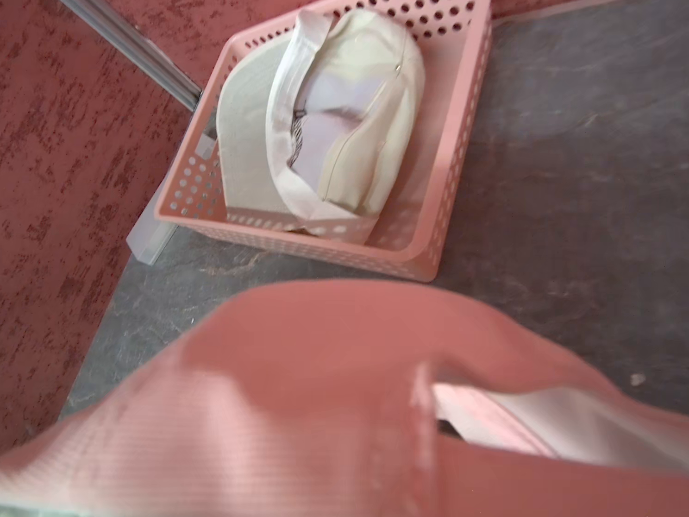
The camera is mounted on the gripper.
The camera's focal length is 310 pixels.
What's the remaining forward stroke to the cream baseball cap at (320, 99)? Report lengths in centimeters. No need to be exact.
31
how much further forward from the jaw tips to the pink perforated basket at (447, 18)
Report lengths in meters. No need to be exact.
0.31
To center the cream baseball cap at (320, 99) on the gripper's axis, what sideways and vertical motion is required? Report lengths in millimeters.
19 to the left and 84 up
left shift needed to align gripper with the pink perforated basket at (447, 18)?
No
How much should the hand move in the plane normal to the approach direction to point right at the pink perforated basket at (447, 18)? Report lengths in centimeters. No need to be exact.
11 to the right and 15 up
